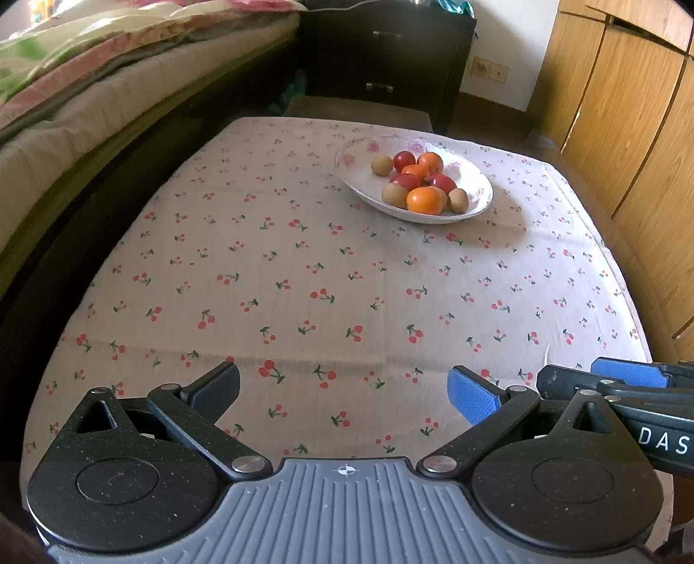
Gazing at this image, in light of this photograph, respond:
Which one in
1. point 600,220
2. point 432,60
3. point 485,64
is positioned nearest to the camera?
point 600,220

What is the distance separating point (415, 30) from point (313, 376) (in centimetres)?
109.3

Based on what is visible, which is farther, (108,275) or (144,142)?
(144,142)

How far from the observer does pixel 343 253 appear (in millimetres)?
294

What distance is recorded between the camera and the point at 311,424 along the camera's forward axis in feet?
0.64

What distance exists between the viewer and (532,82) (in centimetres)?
109.9

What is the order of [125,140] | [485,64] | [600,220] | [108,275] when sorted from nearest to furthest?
1. [108,275]
2. [125,140]
3. [600,220]
4. [485,64]

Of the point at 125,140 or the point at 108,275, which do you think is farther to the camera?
the point at 125,140

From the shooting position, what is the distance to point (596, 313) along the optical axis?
0.28m

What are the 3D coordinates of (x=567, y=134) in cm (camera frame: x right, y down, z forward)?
(84.3, -60.2, 90.7)

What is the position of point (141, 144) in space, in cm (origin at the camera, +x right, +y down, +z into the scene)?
(-24.1, -17.5, 29.7)

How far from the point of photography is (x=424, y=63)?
0.86 meters

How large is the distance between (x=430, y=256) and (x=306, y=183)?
0.545ft

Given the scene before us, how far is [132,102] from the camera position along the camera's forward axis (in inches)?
10.28

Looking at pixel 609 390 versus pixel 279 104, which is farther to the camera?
pixel 279 104

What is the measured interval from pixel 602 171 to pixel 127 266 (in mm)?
1185

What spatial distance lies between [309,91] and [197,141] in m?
0.74

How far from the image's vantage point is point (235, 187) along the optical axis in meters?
0.34

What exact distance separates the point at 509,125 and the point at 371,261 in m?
1.48

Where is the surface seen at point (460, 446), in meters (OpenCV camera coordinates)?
(0.026, 0.035, 0.065)

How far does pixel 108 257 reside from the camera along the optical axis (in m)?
0.25

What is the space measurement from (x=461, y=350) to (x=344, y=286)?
108 mm

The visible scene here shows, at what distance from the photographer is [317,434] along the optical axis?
192mm
